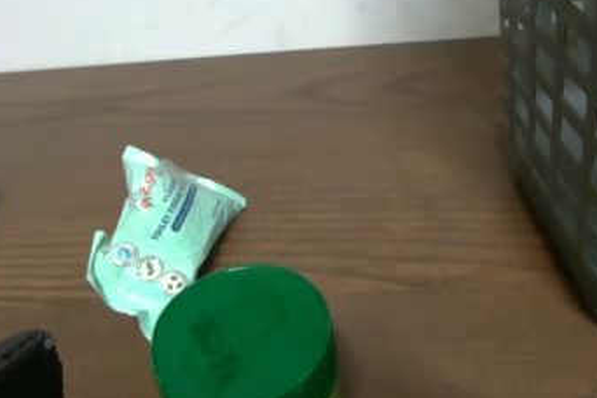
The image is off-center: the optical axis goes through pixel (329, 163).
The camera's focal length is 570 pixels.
<question>What is the 3D position of the green-lidded jar relative to the camera, given as x, y, z in inches with axes x right, y down, z forward?</question>
<answer>-1.2, 2.5, 8.0</answer>
<question>camera frame (x right, y down, z forward): where is the mint-green sachet relative to the fingertip point, in inches?</question>
<answer>-3.5, -0.3, 9.6</answer>
